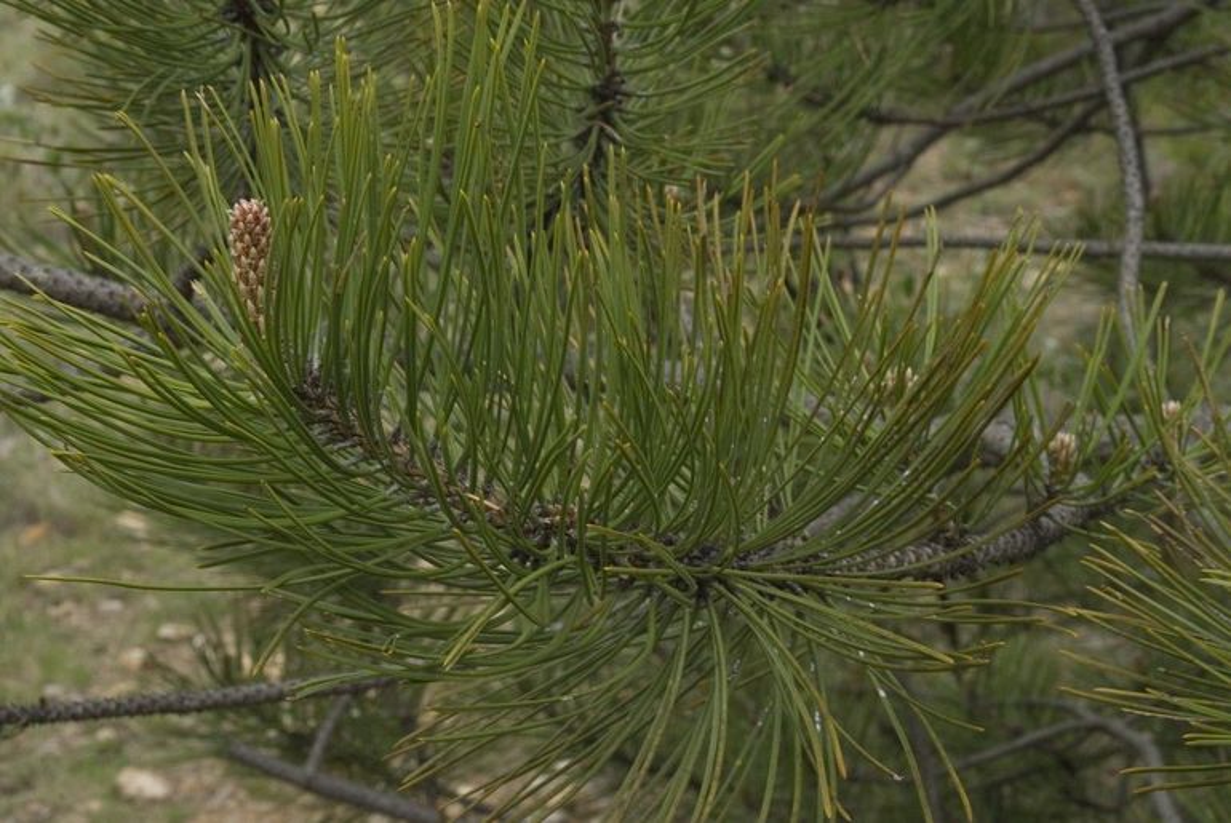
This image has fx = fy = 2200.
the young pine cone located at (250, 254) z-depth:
20.7 inches
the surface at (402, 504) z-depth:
21.5 inches
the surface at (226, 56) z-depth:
26.6 inches
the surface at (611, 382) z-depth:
21.4 inches
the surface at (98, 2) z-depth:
26.1 inches
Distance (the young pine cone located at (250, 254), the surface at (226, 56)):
6.7 inches
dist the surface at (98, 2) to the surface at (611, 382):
8.9 inches
